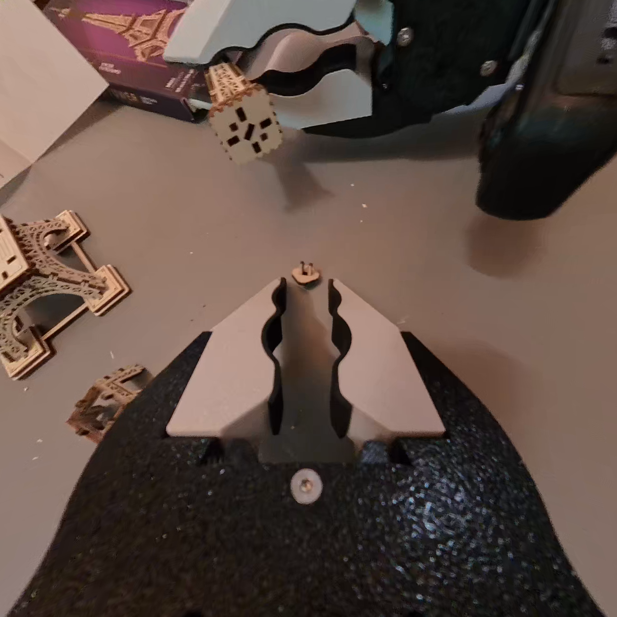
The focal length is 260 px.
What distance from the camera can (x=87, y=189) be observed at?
0.192 meters

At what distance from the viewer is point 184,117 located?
0.195 metres

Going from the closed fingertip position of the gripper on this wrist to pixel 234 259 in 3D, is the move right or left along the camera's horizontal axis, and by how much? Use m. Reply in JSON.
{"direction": "left", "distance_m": 0.047}

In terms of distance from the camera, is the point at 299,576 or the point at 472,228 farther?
the point at 472,228

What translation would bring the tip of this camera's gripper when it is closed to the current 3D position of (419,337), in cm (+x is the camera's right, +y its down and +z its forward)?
(6.1, 3.1, -1.1)

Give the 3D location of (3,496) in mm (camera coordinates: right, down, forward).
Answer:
(-168, 104, 143)

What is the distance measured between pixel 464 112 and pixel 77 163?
0.285 metres

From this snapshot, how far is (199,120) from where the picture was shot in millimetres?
198

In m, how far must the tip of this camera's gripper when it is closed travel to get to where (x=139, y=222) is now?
0.129

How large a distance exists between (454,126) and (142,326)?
0.792ft

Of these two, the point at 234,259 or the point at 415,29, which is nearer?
the point at 415,29

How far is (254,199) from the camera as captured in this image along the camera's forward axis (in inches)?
6.92

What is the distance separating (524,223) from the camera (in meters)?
0.152

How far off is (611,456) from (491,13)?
7.68 inches

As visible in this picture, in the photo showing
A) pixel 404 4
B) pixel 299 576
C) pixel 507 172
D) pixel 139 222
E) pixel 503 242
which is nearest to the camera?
pixel 299 576

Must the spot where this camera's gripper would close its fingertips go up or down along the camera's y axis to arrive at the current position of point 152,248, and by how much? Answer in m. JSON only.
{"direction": "up", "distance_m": 0.026}

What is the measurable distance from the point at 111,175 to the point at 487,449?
266mm

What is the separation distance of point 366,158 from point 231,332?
0.152 m

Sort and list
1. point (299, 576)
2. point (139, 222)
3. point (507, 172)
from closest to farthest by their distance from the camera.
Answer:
point (299, 576) < point (507, 172) < point (139, 222)

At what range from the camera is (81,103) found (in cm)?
19.7

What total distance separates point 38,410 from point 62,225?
0.388ft

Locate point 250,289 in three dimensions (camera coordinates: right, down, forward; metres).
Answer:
(-0.036, -0.012, 0.160)

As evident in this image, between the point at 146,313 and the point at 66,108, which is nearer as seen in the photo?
the point at 146,313

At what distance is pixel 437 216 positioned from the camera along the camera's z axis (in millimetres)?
159

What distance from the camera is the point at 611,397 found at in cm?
12.5

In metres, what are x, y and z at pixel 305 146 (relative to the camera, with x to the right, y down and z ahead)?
(-0.002, -0.114, 0.182)

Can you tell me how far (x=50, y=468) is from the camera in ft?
0.472
